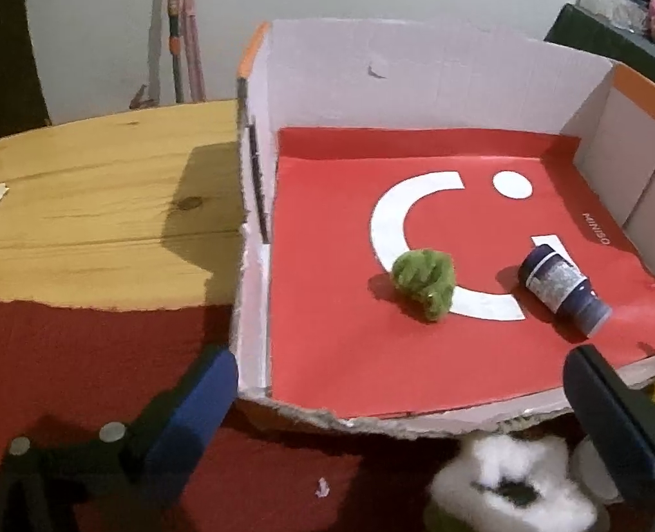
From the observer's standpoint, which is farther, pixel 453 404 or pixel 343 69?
pixel 343 69

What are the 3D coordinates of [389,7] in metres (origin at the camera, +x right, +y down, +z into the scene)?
(0.156, -0.775, 0.994)

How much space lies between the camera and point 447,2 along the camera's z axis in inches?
38.27

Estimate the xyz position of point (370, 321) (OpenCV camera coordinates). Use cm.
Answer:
(2.1, 2.8, 20.0)

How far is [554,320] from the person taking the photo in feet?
0.639

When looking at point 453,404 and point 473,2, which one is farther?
point 473,2

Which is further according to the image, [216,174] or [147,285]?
[216,174]

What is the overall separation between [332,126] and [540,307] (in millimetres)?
189

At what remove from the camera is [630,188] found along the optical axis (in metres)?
0.238

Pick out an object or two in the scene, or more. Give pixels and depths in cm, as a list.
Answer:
- dark blue bottle (562, 290): 18.3 cm
- shallow cardboard box (430, 73): 25.1 cm
- wooden table (76, 201): 27.8 cm
- white plush (511, 494): 11.4 cm
- green plush toy (424, 284): 19.1 cm

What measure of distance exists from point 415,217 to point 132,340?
19.1 cm

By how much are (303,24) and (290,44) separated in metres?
0.016

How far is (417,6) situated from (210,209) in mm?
1086

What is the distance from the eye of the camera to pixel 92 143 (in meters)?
0.336

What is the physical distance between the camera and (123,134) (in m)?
0.343

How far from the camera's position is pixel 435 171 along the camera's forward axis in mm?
288

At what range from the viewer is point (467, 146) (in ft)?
0.959

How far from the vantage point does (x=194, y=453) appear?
86 millimetres
